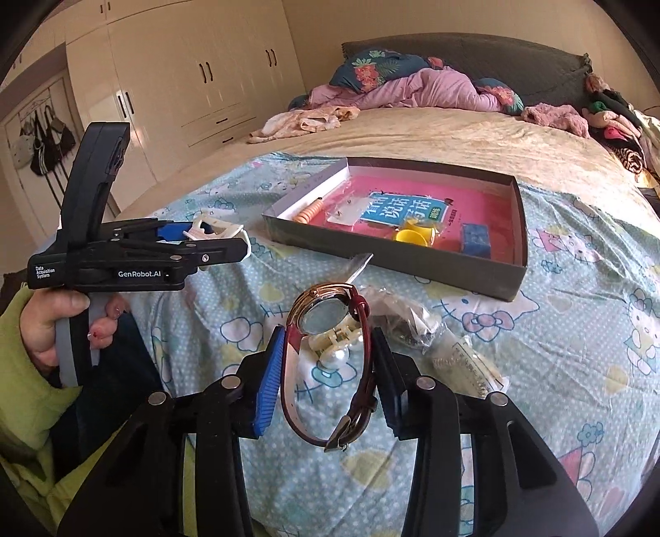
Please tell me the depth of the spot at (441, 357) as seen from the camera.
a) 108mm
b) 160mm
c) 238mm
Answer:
b
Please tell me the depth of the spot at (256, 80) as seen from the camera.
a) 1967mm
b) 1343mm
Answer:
a
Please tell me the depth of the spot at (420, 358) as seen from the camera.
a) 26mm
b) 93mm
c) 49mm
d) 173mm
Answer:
d
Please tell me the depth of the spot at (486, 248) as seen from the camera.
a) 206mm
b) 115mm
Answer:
a
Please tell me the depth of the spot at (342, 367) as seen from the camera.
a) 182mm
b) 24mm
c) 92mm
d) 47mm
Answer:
a
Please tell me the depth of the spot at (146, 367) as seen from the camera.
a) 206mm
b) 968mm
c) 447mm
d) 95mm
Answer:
a
